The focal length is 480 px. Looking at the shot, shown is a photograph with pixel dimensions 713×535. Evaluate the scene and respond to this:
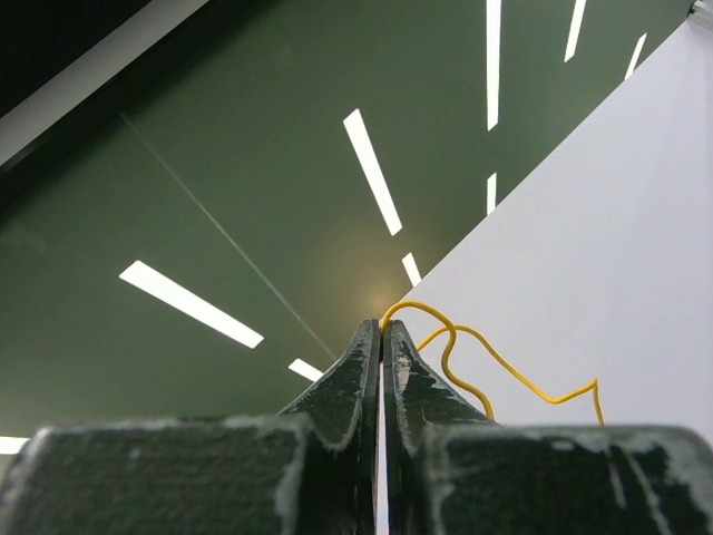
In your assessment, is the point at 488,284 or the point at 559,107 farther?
the point at 559,107

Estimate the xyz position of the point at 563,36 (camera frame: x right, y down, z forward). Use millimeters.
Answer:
(499, -559, 1124)

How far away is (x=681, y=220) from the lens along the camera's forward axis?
2.116 ft

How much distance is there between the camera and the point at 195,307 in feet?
3.601

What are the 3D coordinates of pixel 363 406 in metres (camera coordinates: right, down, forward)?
(0.001, 0.024, 0.083)

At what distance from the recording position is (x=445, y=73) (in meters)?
1.156

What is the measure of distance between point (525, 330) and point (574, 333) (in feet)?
0.211

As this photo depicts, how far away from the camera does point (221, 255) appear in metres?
1.128

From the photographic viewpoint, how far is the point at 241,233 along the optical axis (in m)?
1.126

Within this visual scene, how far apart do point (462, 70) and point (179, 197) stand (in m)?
0.738

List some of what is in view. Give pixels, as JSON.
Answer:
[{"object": "yellow cable", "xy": [451, 331]}]

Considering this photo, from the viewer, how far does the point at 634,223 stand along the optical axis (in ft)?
2.169

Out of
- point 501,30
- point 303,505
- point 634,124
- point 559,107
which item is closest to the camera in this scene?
point 303,505

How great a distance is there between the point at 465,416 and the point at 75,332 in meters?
1.207

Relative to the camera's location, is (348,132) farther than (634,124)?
Yes

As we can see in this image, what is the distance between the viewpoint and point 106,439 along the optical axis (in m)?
0.034

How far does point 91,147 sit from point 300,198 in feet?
1.830

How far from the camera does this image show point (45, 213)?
1195mm
